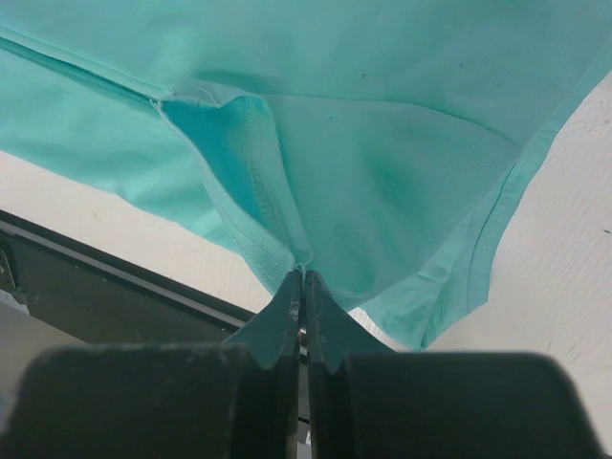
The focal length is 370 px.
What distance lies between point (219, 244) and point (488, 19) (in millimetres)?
243

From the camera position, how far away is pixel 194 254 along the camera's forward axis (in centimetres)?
35.1

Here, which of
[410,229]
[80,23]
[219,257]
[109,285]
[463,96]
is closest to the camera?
[463,96]

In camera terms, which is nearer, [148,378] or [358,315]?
[148,378]

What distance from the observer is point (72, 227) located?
39.4cm

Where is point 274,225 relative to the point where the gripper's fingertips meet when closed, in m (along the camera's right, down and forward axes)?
(-0.015, -0.022, 0.041)

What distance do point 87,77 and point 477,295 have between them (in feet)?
1.106

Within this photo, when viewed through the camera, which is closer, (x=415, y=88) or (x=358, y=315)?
(x=415, y=88)

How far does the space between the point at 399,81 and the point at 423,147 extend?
0.039 meters

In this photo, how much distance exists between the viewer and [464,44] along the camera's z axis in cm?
18.9

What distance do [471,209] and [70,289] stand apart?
0.449 m

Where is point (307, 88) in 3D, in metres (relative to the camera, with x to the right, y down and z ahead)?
(0.000, -0.088, 0.223)

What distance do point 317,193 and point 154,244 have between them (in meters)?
0.211

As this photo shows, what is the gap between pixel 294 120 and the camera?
225 millimetres

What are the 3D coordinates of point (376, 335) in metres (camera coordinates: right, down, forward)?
(0.058, 0.084, 0.313)

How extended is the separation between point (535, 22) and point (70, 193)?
40.1 cm

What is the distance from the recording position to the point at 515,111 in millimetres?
195

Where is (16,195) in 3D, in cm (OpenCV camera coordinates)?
(-31.4, -4.2, 39.9)

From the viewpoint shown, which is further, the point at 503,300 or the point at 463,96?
the point at 503,300

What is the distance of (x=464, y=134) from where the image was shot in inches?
8.04

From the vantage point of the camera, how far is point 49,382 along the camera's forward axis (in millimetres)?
32

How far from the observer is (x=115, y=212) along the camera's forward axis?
36.0 centimetres

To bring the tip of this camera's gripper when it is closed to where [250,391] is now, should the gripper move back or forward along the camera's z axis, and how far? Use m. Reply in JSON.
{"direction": "back", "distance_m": 0.112}

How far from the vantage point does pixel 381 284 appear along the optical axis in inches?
8.58

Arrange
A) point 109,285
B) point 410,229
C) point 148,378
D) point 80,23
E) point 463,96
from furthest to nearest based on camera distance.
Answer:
1. point 109,285
2. point 80,23
3. point 410,229
4. point 463,96
5. point 148,378

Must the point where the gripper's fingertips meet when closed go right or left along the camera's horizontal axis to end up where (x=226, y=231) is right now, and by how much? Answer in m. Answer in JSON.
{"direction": "left", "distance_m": 0.066}

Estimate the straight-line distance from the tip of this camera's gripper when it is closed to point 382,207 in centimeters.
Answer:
9.5
